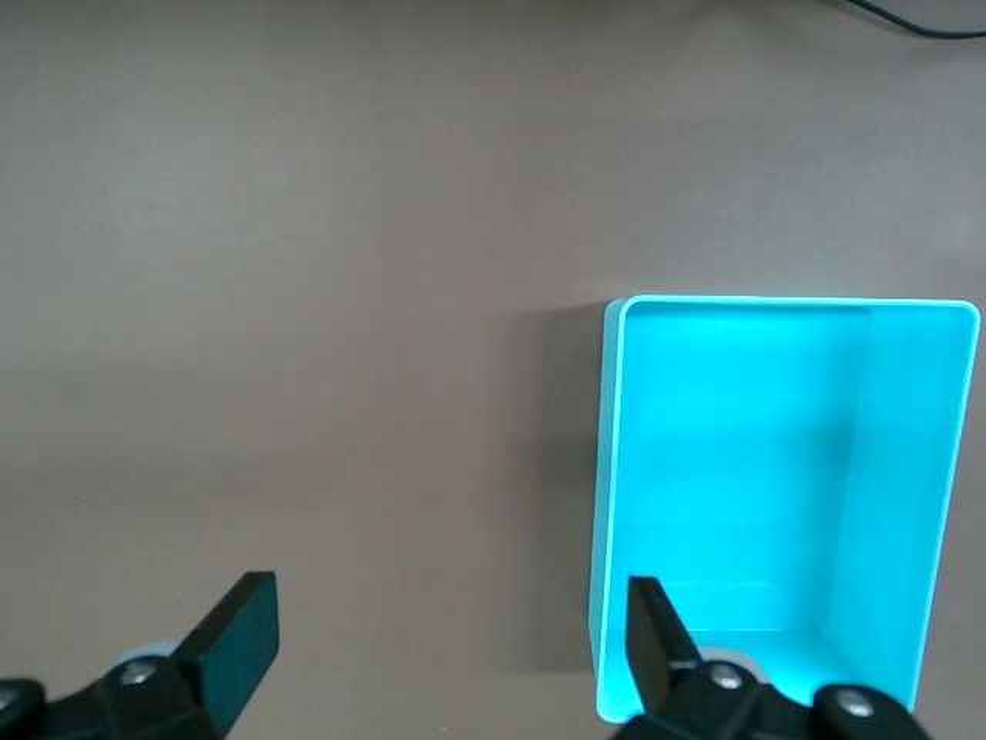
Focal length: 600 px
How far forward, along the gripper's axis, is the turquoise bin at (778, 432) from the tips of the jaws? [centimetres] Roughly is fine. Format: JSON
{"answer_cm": 34}
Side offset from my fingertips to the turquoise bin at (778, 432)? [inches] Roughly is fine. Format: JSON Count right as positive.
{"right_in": 10}
